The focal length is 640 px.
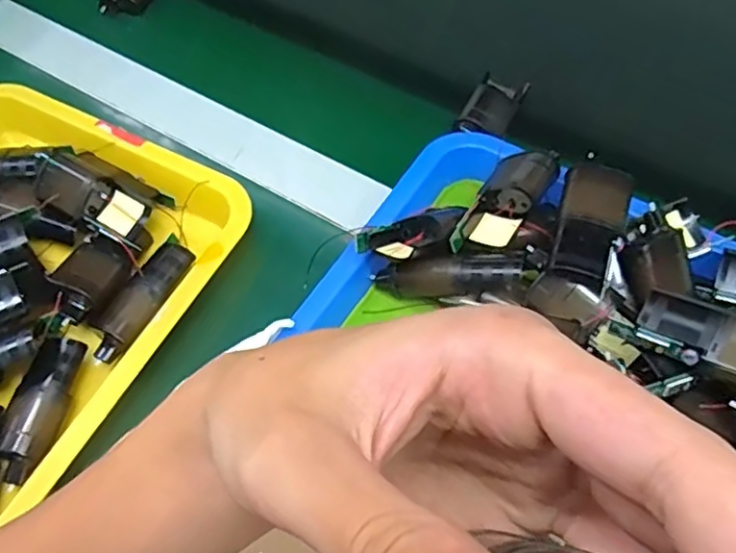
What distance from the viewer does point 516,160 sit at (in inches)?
17.36

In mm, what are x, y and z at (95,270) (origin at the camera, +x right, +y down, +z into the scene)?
(-178, -4, 404)

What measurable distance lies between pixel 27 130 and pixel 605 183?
1.478 feet

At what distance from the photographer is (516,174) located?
1.375 ft

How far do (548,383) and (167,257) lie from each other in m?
0.340

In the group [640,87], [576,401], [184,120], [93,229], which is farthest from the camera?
[640,87]

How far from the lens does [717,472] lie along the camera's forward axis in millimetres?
101

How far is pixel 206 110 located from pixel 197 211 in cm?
11.1

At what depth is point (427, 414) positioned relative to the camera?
5.51 inches

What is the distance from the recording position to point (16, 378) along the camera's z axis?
1.250 ft

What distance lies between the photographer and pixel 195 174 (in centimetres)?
44.3

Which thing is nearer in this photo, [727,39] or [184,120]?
[184,120]

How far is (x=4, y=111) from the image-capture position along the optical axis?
0.500 meters

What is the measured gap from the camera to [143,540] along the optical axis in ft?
0.656

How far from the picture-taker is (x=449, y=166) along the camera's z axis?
45.0 centimetres

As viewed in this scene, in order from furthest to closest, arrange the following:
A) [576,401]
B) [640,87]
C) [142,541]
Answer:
[640,87] → [142,541] → [576,401]

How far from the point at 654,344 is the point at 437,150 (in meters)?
0.195

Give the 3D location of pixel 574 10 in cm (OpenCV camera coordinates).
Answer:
(34.9, -45.4, 115.2)

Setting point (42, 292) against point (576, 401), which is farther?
point (42, 292)

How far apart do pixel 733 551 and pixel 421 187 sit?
0.360 metres

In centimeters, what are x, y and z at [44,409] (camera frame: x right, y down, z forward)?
(-19.2, 7.9, 36.2)

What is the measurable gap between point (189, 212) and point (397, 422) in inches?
13.37

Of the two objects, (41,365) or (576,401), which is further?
(41,365)
